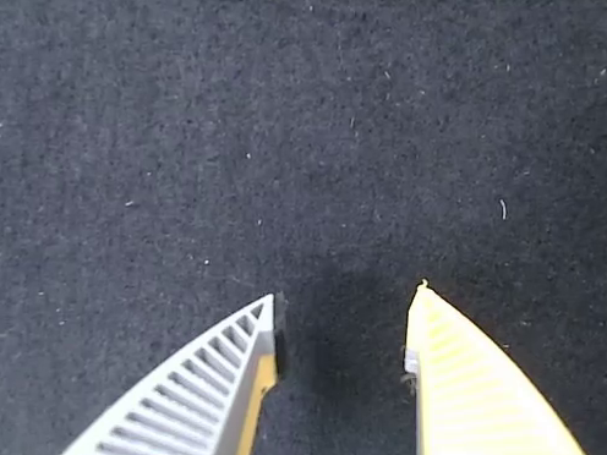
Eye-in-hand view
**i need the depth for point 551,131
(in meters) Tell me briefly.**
The depth of point 551,131 is 0.144 meters.

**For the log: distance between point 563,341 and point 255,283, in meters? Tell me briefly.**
Between point 563,341 and point 255,283, the distance is 0.081 meters.

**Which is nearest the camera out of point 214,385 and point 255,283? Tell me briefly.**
Looking at point 214,385 and point 255,283, what sits nearer the lens is point 214,385.

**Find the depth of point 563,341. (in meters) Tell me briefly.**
Point 563,341 is at a depth of 0.139 meters.

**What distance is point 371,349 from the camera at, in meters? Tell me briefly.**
The camera is separated from point 371,349 by 0.143 meters.

